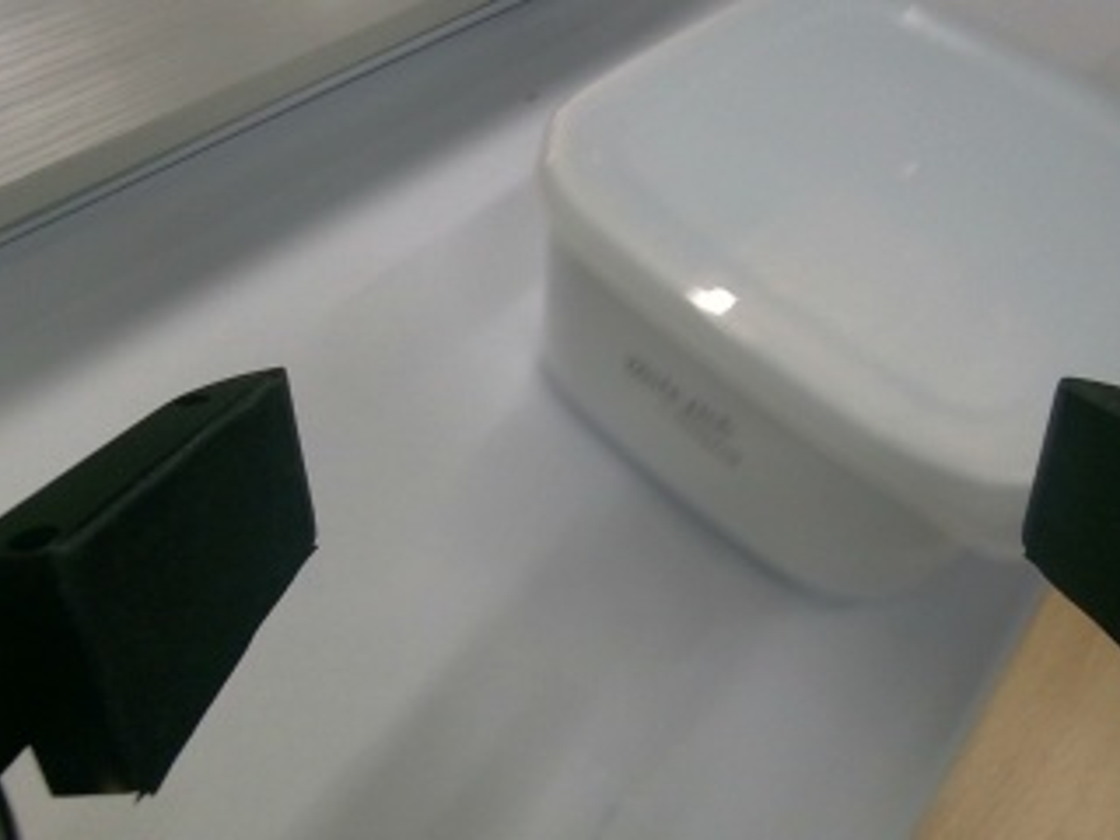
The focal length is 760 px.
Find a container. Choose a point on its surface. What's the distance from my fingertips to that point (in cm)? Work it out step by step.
Where the fingertips would meet: at (684, 433), depth ≈ 11.2 cm
Container: at (890, 264), depth ≈ 13.4 cm
Ahead = object depth - fingertip depth = 13.4 - 11.2 = 2.2 cm
Right of the fingertips ≈ 3.9 cm
Down from the fingertips ≈ -3.0 cm
Distance = √(ahead² + right² + down²) = √(2.2² + 3.9² + (-3.0)²) = 5.4 cm
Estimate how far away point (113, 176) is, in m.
0.193
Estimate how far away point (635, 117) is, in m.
0.146
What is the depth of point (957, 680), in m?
0.160
